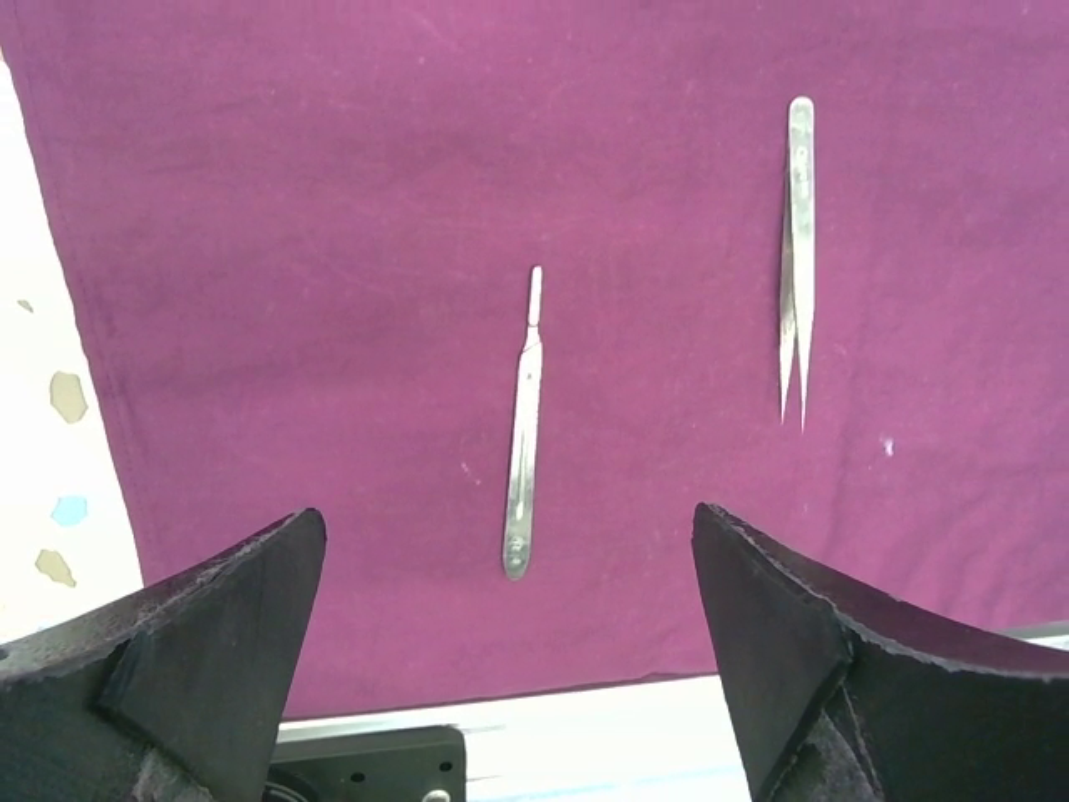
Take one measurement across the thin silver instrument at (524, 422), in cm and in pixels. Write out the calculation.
True span ≈ 13.6 cm
Endpoints: (515, 579), (534, 267)
Span in pixels = sqrt((534 - 515)^2 + (579 - 267)^2) = 313 px
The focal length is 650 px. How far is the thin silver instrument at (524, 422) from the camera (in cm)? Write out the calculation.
Depth = focal length * true span / span in pixels = 650 * 13.6 / 313 = 28.2 cm
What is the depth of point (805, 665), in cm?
8.8
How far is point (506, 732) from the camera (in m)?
0.317
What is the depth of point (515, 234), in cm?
24.4
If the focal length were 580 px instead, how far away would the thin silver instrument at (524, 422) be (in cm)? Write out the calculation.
Depth = focal length * true span / span in pixels = 580 * 13.6 / 313 = 25.2 cm
